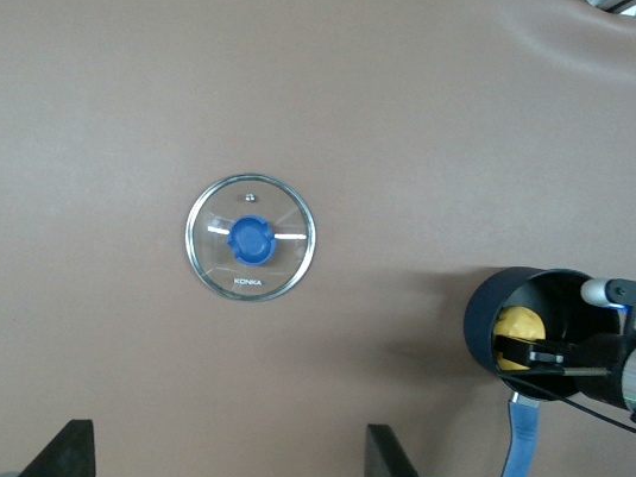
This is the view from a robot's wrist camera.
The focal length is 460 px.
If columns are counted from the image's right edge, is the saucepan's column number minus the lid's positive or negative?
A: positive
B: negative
B
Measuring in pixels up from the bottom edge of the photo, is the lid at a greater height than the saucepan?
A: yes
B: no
A
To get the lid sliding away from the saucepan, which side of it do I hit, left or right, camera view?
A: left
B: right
B
